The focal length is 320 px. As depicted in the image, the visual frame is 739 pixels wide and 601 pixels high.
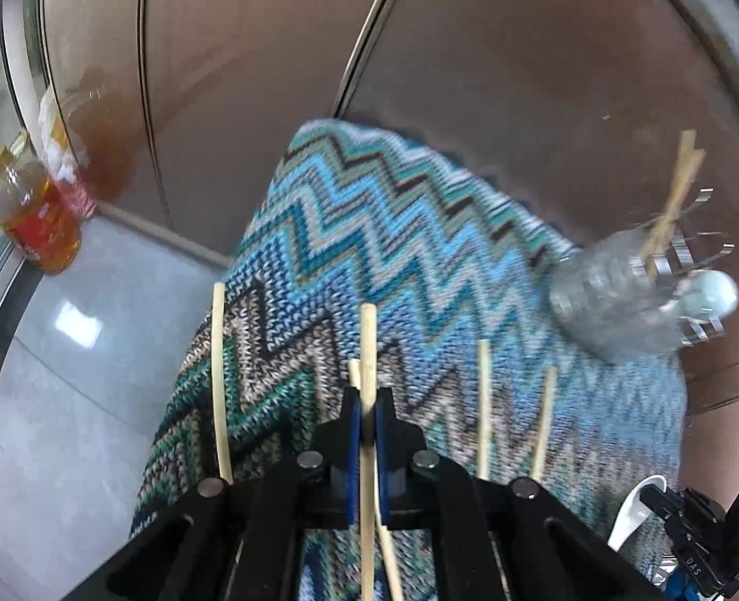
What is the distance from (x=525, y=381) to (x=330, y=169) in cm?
20.5

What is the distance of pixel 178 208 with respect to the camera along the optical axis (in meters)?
0.476

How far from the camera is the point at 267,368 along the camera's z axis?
5.91 inches

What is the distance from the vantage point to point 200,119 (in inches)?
11.92

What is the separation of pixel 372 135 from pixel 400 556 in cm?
30.8

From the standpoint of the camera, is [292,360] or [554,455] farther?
[554,455]

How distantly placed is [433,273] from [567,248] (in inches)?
7.59

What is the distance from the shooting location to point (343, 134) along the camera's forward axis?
0.779 ft

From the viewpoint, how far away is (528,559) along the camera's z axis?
4.1 centimetres

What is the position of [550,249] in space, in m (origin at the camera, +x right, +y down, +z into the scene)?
(0.181, -0.052, 0.282)

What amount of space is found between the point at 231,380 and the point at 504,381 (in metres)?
0.170

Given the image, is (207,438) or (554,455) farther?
(554,455)

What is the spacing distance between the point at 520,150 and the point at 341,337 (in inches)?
9.13

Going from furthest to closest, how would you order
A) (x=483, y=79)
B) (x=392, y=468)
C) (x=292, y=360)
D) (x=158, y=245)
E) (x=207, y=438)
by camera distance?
(x=158, y=245)
(x=483, y=79)
(x=292, y=360)
(x=207, y=438)
(x=392, y=468)

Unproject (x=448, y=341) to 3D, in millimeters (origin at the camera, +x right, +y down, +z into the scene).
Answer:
(50, 26, 197)

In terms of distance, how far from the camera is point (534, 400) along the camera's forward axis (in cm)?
20.5

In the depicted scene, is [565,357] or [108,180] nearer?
[565,357]

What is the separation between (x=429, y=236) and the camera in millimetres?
226

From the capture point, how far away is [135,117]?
0.304 metres

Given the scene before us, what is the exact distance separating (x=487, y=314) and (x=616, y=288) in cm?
10.5

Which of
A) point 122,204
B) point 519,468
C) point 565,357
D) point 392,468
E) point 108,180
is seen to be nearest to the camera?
point 392,468

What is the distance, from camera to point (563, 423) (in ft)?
0.677

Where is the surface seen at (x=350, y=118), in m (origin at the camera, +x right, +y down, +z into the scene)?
(-0.018, -0.175, 0.273)
